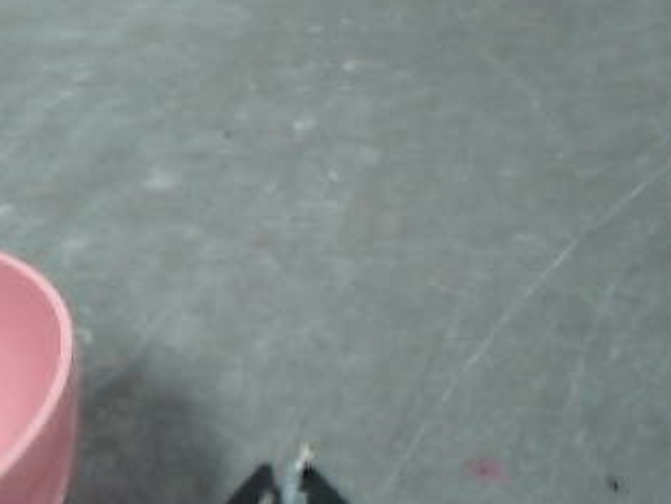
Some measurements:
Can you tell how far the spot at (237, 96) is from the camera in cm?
Around 56.3 cm
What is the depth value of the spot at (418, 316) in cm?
Around 36.9 cm
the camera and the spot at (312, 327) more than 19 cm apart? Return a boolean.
True
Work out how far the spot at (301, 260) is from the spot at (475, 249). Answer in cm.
Around 7.2 cm
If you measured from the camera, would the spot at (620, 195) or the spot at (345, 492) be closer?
The spot at (345, 492)
